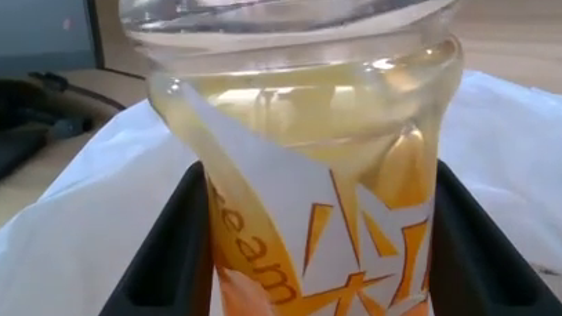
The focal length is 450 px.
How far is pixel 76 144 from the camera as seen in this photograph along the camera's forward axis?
0.506 meters

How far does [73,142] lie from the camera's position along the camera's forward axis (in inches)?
20.06

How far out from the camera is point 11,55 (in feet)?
1.274

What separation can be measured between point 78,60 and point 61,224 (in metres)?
0.299

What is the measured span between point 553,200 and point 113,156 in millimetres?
197

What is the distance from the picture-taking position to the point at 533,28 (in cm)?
38.3

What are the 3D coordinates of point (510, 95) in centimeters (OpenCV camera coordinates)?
(10.9, -2.9, 21.7)

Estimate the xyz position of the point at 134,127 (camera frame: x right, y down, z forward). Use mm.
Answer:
(-48, -10, 147)

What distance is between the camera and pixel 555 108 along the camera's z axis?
21.2 centimetres

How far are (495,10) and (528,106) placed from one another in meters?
0.212

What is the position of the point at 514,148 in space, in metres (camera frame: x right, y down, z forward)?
(0.112, -0.004, 0.217)

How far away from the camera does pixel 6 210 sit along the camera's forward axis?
379 mm

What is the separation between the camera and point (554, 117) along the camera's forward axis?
21.1 cm

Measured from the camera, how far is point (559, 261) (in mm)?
214

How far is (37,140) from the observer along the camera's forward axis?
49.5 cm
